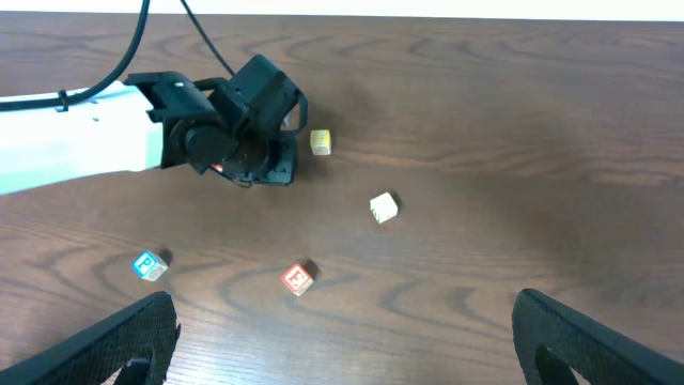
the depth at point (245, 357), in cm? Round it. approximately 47 centimetres
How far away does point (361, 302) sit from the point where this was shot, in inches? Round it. approximately 19 inches
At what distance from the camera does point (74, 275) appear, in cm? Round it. approximately 54 centimetres
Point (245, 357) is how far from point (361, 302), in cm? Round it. approximately 17 centimetres
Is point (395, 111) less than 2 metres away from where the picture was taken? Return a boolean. true
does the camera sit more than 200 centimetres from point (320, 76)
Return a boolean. false
